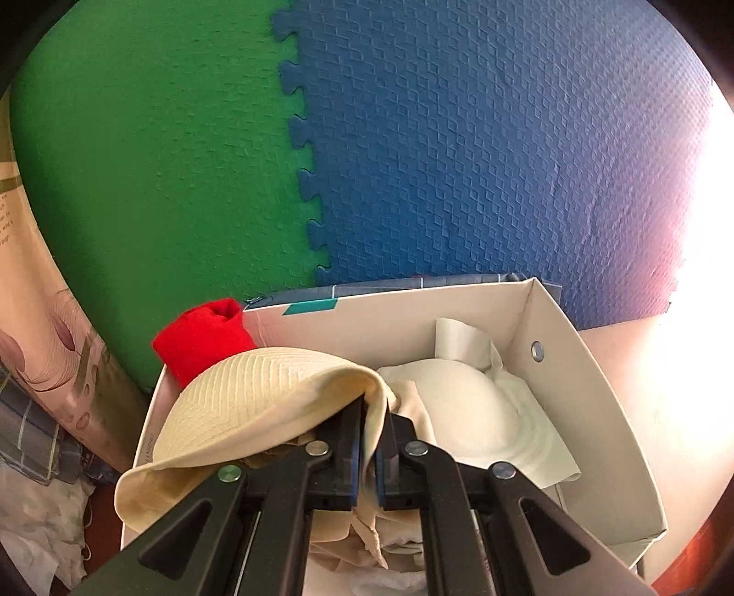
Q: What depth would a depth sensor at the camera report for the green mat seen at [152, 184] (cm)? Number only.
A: 28.8
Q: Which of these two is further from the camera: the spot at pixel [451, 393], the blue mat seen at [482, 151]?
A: blue mat seen at [482, 151]
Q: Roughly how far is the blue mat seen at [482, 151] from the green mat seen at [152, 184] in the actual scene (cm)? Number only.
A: 45.9
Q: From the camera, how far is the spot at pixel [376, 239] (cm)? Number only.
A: 38.3
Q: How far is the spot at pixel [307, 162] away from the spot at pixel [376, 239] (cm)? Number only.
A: 14.3
